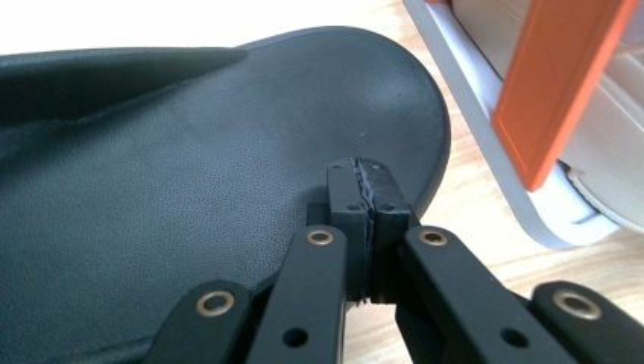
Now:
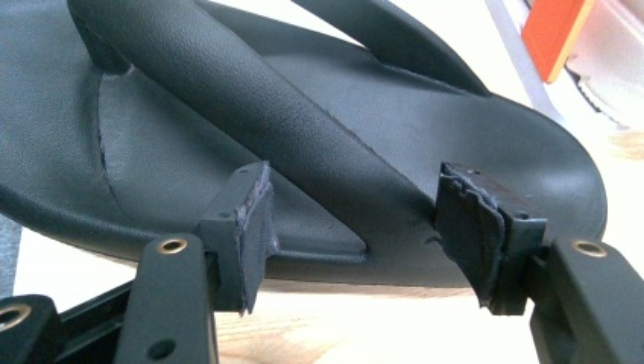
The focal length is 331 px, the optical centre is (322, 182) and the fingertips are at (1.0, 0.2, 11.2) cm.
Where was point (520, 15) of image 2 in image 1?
[487, 89]
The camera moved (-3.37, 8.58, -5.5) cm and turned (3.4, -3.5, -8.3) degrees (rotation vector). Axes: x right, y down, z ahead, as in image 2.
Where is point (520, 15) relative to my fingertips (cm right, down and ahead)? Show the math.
Same point in image 1: (487, 89)
Lens distortion: small
With the camera's turn undone = (487, 89) rotated by (-3.4, 3.5, 8.3) degrees = (521, 134)
Parallax in y = 134 - 15 = 119 px
Pixels from centre = 134 - 182 = -48 px
Depth = (focal length * move down - pixels from centre * move ahead) / parallax = (331 * 8.58 - (-48) * (-5.5)) / 119 = (2839.98 - 264) / 119 = 2575.98 / 119 = 21.6 cm
Right of the camera ≈ 13.1 cm
Down from the camera ≈ -11.0 cm
From the fingertips = (right, down, depth) - fingertips = (13.1, -11.0, 21.6) - (1.0, 0.2, 11.2) = (12.1, -11.2, 10.4) cm
Is that point where the fingertips would close? no
